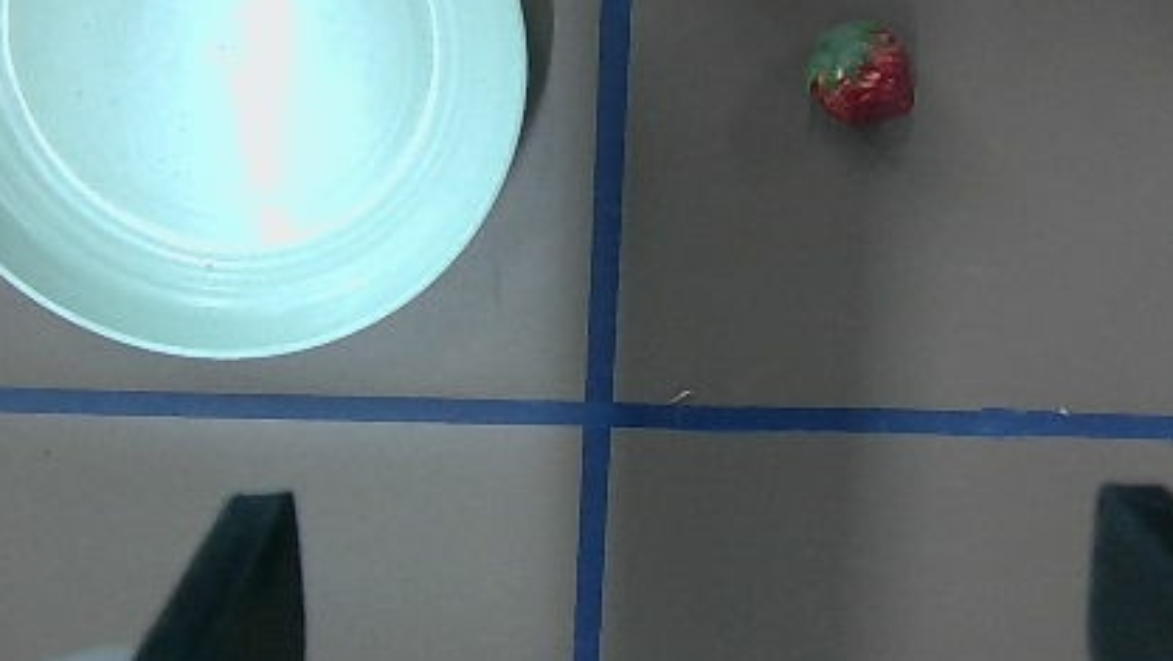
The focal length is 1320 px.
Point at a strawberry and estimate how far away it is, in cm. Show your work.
Position in the image: (864, 74)
Edge pixels: (807, 83), (910, 66)
Apparent size = √((910 - 807)² + (83 - 66)²) = 104 px
Actual size ≈ 3.2 cm
Depth = focal length · actual size / apparent size = 1320 · 3.2 / 104 = 40.6 cm
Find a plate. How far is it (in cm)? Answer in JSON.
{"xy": [201, 32], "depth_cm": 42.1}
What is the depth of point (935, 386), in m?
0.470
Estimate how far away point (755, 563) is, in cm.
49.2
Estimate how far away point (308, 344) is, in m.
0.434
